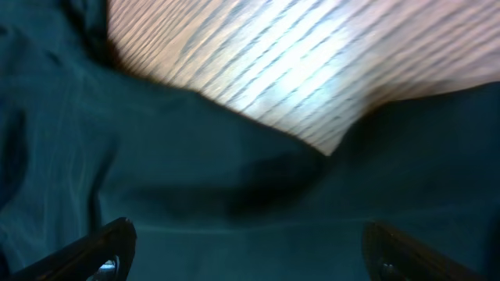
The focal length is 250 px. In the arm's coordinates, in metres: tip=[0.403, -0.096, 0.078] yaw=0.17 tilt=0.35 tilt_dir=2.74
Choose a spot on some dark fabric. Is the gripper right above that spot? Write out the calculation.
Dark fabric: pixel (248, 209)
Going straight down, the gripper lands at: (285, 162)
Error right in the picture ≈ -0.025 m
Error up in the picture ≈ -0.039 m
Picture right, in the arm's axes = (cos(yaw), sin(yaw)) = (cos(0.17), sin(0.17)) = (0.986, 0.169)
Picture up, in the arm's axes = (-sin(yaw), cos(yaw)) = (-0.169, 0.986)
Move = error right × picture right + error up × picture up = -0.025 × (0.986, 0.169) + (-0.039) × (-0.169, 0.986) = (-0.018, -0.043) m
New position = tip + move = (0.403, -0.096) + (-0.018, -0.043) = (0.385, -0.139) m
Length of the move = √((-0.018)² + (-0.043)²) = 0.047 m
Lined up (within 0.02 m)? 0.047 ≥ 0.02, so no
